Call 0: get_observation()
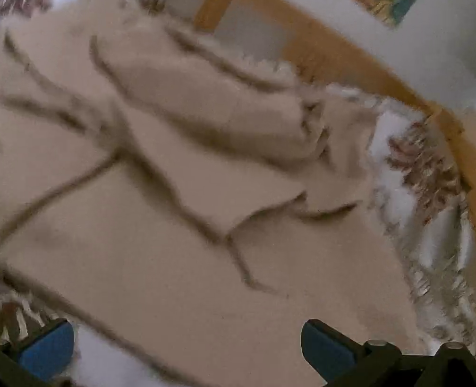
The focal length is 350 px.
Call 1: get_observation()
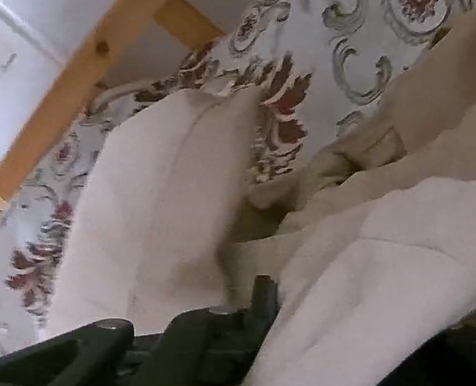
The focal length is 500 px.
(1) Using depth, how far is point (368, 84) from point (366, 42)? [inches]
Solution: 1.6 inches.
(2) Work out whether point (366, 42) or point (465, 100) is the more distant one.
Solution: Point (366, 42).
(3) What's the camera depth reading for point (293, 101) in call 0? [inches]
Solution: 16.6 inches.
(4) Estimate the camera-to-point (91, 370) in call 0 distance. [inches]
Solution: 5.7 inches.
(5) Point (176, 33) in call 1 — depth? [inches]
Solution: 27.5 inches.
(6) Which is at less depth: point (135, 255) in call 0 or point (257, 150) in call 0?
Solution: Point (135, 255) in call 0.
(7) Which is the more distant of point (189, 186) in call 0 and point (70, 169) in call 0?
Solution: Point (189, 186) in call 0.
